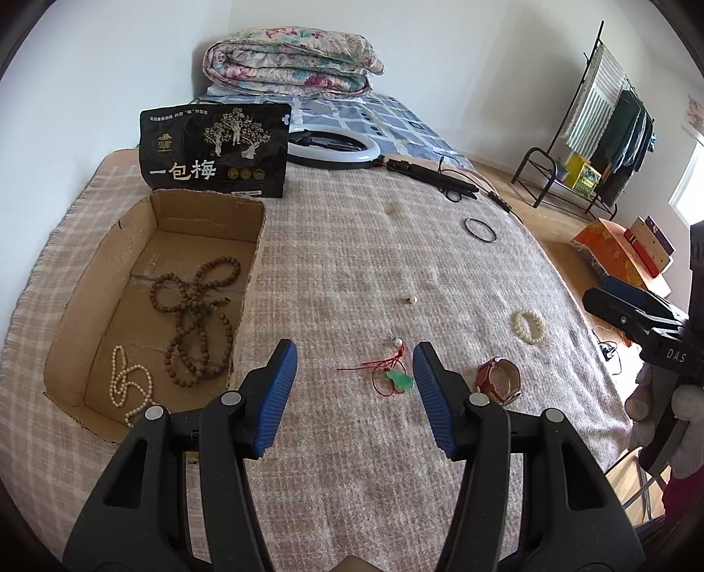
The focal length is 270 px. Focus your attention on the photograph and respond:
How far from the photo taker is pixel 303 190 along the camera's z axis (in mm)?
423

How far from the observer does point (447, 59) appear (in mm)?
1212

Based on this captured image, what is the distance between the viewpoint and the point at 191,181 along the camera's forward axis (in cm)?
33.6

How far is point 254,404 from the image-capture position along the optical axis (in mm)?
74

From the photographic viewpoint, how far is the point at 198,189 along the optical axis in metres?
0.348

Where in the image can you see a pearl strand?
(130,383)

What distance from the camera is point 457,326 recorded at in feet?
1.002

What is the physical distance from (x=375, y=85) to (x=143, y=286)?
5.417 ft

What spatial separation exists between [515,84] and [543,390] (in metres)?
2.073

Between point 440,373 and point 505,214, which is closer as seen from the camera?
point 440,373

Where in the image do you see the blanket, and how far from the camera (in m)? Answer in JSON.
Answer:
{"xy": [352, 247], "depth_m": 0.357}

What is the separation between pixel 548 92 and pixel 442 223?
2.117 m

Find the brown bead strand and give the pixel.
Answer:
[198,317]

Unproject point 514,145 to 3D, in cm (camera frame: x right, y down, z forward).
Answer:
(131.8, -107.5, 173.1)

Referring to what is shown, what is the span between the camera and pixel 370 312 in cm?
29.2

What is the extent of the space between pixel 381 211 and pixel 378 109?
2.912ft

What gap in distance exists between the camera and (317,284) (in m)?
0.303

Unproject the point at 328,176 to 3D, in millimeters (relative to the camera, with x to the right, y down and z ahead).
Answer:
(-44, -186, 475)

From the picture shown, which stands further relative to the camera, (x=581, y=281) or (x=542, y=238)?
(x=542, y=238)

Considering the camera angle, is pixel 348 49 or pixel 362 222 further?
pixel 348 49
